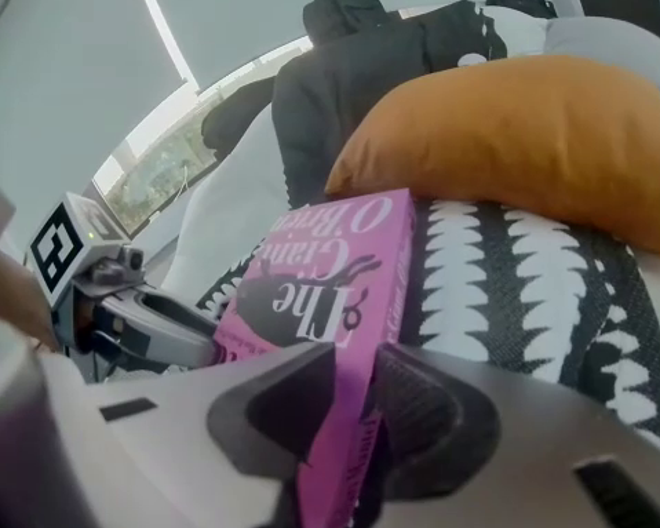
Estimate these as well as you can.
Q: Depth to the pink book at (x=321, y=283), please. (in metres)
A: Roughly 0.147 m.
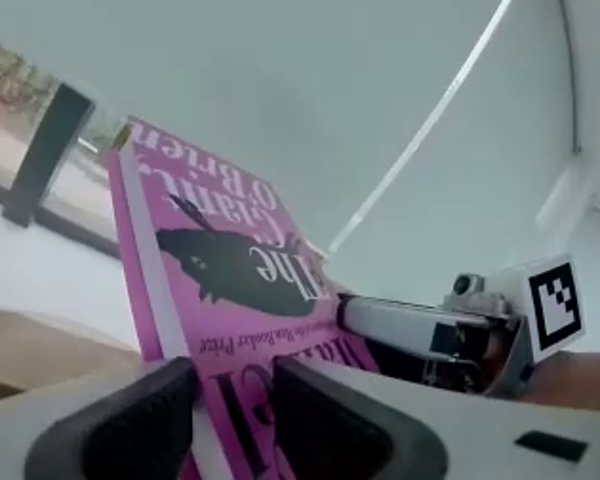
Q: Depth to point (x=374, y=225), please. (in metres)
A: Roughly 1.009 m.
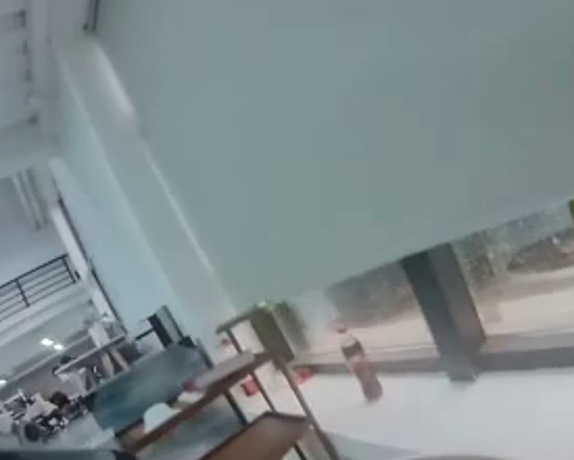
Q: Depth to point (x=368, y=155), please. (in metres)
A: Roughly 0.678 m.
